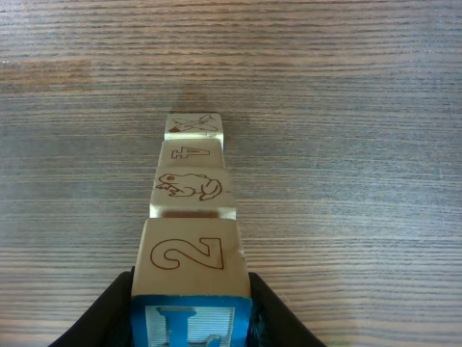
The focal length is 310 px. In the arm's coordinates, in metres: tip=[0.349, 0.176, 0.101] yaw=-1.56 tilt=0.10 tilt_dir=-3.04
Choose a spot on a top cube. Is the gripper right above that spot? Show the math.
Top cube: pixel (192, 327)
Where the gripper would land: (189, 287)
Gap right in the image ≈ 0.001 m
Gap up in the image ≈ 0.004 m
Image right, in the arm's axes = (cos(yaw), sin(yaw)) = (cos(-1.56), sin(-1.56)) = (0.011, -1.000)
Image up, in the arm's axes = (-sin(yaw), cos(yaw)) = (1.000, 0.011)
Move = gap right × image right + gap up × image up = 0.001 × (0.011, -1.000) + 0.004 × (1.000, 0.011) = (0.004, -0.001) m
New position = tip + move = (0.349, 0.176) + (0.004, -0.001) = (0.353, 0.175) m
Distance to move = √(0.004² + (-0.001)²) = 0.004 m
Lined up (within 0.02 m)? 0.004 < 0.02, so yes
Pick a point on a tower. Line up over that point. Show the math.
Tower: pixel (192, 188)
Where the gripper would land: (189, 287)
Gap right in the image ≈ 0.001 m
Gap up in the image ≈ 0.016 m
Image right, in the arm's axes = (cos(yaw), sin(yaw)) = (cos(-1.56), sin(-1.56)) = (0.011, -1.000)
Image up, in the arm's axes = (-sin(yaw), cos(yaw)) = (1.000, 0.011)
Move = gap right × image right + gap up × image up = 0.001 × (0.011, -1.000) + 0.016 × (1.000, 0.011) = (0.016, -0.001) m
New position = tip + move = (0.349, 0.176) + (0.016, -0.001) = (0.365, 0.175) m
Distance to move = √(0.016² + (-0.001)²) = 0.016 m
Lined up to begin with (within 0.02 m)? 0.016 < 0.02, so yes
